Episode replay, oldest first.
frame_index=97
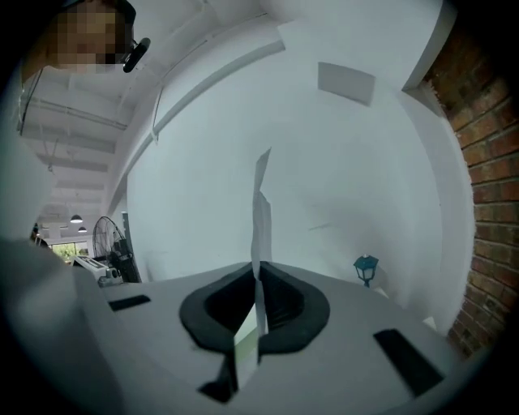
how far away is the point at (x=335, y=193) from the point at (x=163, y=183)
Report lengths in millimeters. They're about 1070 mm apart.
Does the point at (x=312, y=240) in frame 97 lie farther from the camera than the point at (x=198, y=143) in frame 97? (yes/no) No
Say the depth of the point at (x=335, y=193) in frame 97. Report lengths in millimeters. I'd say 395 mm.
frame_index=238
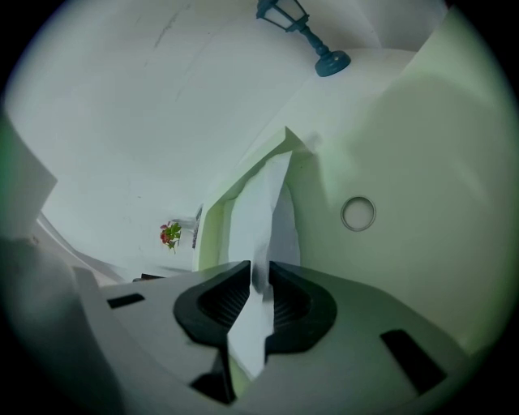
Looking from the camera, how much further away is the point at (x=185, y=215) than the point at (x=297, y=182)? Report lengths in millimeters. By about 307 mm.
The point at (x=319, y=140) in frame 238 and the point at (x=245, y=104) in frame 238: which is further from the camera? The point at (x=245, y=104) in frame 238, it's more distant.
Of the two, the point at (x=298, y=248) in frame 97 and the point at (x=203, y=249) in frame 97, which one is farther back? My answer is the point at (x=203, y=249) in frame 97.
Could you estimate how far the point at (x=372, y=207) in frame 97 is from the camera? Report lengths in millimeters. Somewhere near 343 mm.
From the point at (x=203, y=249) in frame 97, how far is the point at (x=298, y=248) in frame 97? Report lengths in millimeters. 486 mm
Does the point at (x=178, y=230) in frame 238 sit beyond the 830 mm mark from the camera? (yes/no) No
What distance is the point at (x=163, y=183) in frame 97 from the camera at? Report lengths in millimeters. The camera is 778 mm from the point at (x=163, y=183) in frame 97.
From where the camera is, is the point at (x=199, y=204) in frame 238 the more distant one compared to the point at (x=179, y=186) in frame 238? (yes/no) Yes
